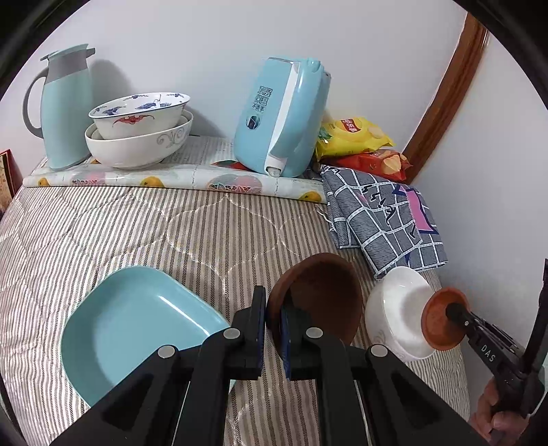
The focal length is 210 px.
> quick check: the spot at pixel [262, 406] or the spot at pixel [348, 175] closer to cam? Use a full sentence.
Of the spot at pixel [348, 175] and the spot at pixel [262, 406], the one nearer the lens is the spot at pixel [262, 406].
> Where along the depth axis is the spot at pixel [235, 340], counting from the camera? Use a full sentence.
The spot at pixel [235, 340] sits 7.3 centimetres from the camera.
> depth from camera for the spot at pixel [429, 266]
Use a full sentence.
The camera is separated from the spot at pixel [429, 266] by 31.3 centimetres.
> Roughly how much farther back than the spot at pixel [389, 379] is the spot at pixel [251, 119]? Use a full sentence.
From the viewpoint, the spot at pixel [251, 119] is farther than the spot at pixel [389, 379] by approximately 24.1 centimetres.
